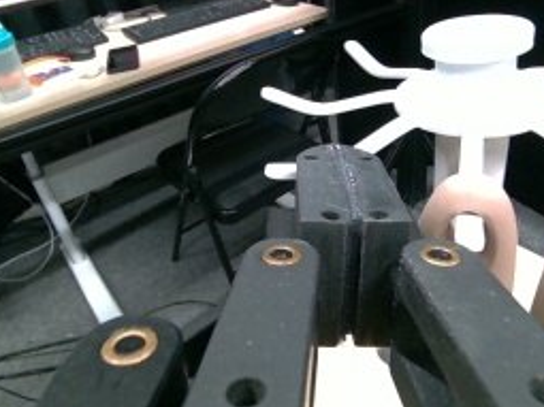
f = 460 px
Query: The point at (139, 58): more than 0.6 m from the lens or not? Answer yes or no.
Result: yes
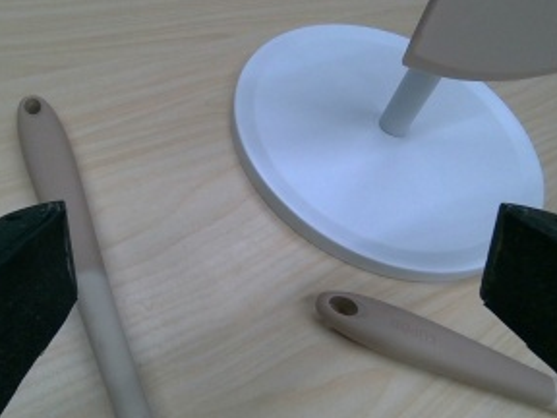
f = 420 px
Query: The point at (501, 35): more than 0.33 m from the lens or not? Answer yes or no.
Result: no
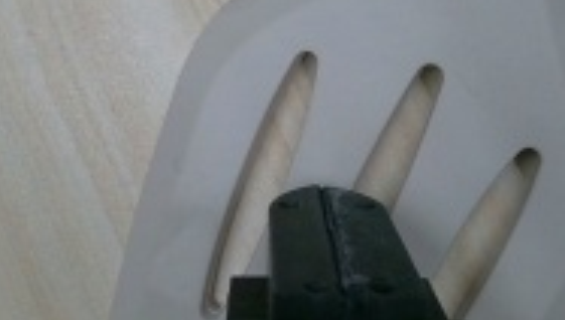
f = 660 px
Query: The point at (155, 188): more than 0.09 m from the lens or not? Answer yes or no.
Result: yes
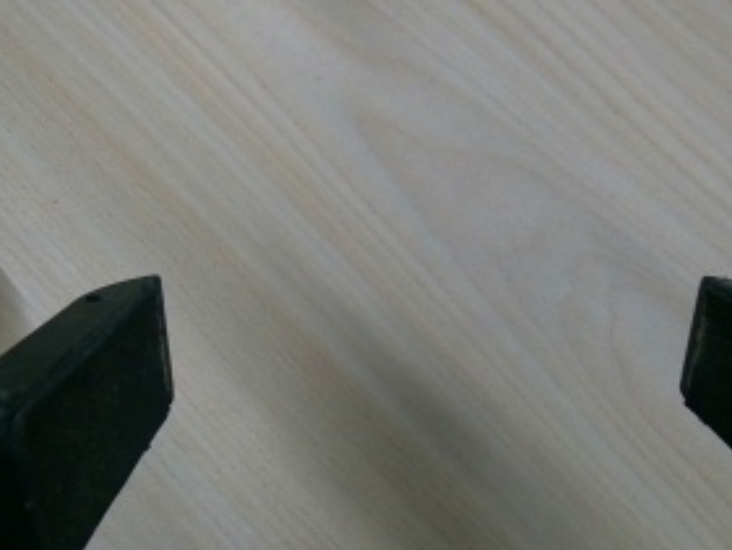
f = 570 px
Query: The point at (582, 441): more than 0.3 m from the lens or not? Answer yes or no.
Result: no
